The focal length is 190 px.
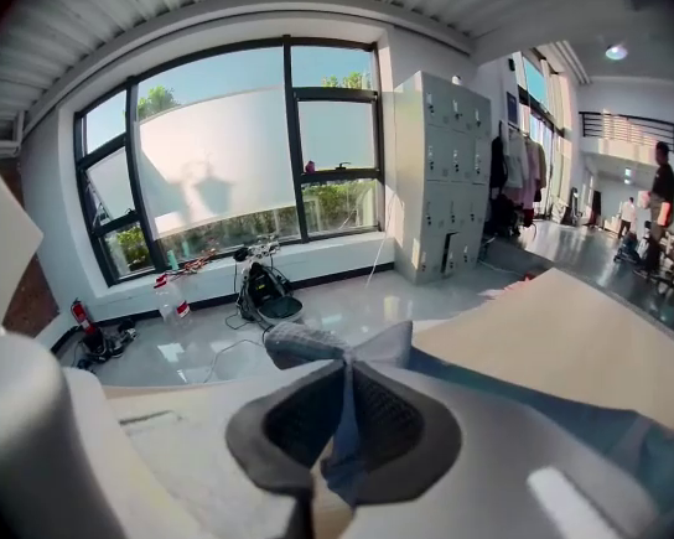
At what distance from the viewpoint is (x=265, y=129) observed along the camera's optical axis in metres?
1.486

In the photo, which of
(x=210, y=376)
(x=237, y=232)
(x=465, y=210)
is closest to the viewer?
(x=210, y=376)

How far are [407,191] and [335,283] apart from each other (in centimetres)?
111.6

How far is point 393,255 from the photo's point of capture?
199.2 centimetres

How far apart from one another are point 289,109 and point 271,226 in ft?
3.802

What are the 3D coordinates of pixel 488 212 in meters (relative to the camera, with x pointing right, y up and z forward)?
(2.063, 0.790, 2.022)

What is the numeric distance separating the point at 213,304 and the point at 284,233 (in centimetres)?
101.8

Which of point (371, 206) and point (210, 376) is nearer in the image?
point (210, 376)

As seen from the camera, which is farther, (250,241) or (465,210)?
(250,241)

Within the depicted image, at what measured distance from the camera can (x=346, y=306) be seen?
4.991 ft

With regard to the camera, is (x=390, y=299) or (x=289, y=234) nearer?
(x=390, y=299)

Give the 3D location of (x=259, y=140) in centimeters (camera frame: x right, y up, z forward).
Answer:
(-75.7, 122.8, 151.8)

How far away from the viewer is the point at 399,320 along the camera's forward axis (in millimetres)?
1302

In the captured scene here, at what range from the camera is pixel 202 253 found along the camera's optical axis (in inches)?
70.74

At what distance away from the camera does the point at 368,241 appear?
186.9 centimetres

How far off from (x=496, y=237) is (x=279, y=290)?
2.678m

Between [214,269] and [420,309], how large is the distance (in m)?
1.818

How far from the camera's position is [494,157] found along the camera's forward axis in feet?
5.218

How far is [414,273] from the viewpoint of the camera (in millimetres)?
1656

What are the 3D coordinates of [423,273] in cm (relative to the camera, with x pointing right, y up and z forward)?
(80.8, -3.5, 163.8)

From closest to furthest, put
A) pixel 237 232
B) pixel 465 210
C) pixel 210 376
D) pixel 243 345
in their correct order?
1. pixel 210 376
2. pixel 243 345
3. pixel 465 210
4. pixel 237 232

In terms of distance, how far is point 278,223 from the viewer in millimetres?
1889

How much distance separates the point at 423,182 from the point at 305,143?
1175 mm
